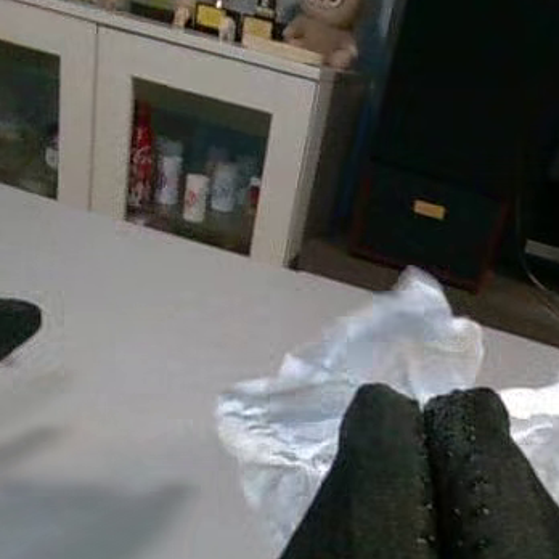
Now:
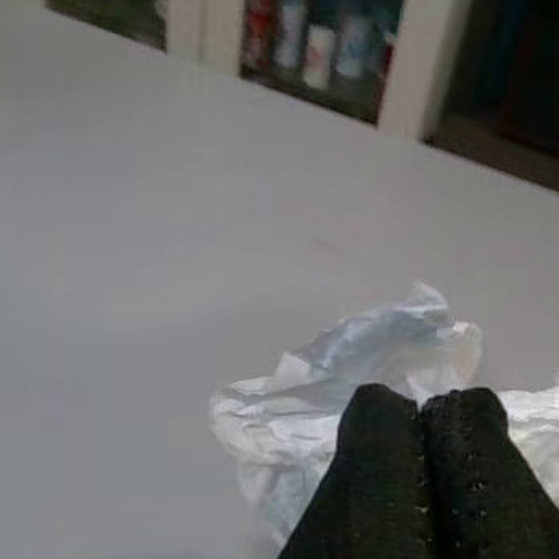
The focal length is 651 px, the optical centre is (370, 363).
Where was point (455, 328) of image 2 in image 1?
moved
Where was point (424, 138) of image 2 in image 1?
[290, 264]
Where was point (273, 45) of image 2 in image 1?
[155, 189]
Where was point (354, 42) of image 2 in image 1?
[225, 184]
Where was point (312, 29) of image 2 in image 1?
[188, 176]
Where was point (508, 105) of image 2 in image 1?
[357, 231]
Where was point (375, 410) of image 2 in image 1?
on the gripper
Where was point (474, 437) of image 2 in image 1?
on the gripper
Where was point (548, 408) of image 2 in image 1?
moved
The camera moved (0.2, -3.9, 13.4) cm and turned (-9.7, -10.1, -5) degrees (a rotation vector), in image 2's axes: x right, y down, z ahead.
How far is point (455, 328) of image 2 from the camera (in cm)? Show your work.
Same point in image 1: it moved, so can't triangulate
Depth by eye ≈ 13.0 cm
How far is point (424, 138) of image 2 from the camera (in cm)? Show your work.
Same point in image 1: (290, 264)
Lens distortion: small
With the camera's turn undone = (290, 264) rotated by (9.7, 10.1, 5) degrees = (419, 146)
Shift in y = 146 - 138 = 8 px, too small to triangulate
Depth by eye ≈ 97.3 cm
